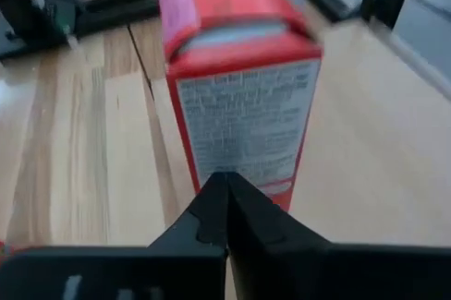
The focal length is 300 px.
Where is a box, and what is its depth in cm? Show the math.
Location: (243, 51)
Edge pixels: (170, 94), (316, 77)
Apparent size = √((316 − 170)² + (94 − 77)²) = 147 px
Physical size ≈ 4.2 cm
Depth = focal length × physical size / apparent size = 300 × 4.2 / 147 = 8.6 cm
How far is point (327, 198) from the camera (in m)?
0.209
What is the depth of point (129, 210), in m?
0.238
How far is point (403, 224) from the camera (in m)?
0.188
